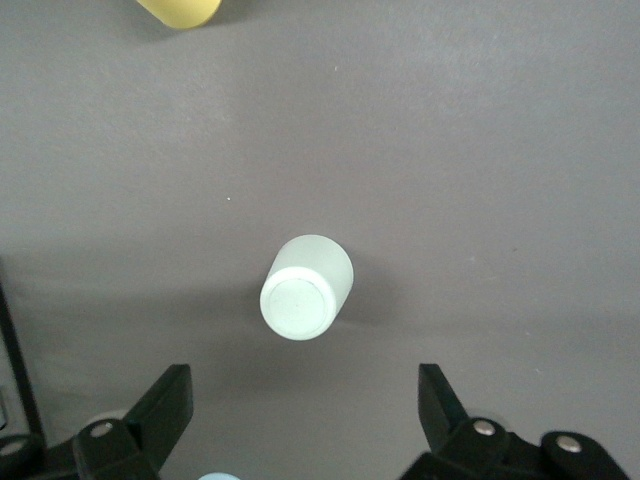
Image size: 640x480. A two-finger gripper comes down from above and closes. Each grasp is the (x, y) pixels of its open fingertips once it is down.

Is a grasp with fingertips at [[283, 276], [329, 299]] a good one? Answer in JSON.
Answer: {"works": false, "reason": "too_narrow"}

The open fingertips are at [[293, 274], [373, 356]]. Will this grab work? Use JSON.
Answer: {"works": false, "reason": "finger_hits_object"}

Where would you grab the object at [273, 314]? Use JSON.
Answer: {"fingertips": [[260, 266], [352, 309]]}

